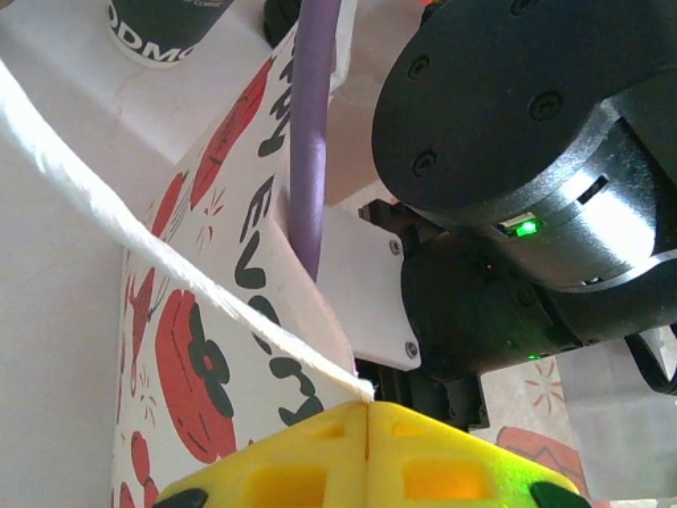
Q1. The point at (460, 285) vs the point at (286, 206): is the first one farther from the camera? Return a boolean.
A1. True

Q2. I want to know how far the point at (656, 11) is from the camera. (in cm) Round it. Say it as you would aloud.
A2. Eight centimetres.

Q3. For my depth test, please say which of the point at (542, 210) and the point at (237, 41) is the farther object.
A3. The point at (237, 41).

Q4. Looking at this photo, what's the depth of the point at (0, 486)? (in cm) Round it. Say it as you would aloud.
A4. Twenty-seven centimetres.

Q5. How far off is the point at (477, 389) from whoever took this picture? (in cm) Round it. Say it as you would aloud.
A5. Twenty-one centimetres.

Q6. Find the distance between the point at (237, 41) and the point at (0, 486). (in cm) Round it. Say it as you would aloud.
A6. Thirty-six centimetres.

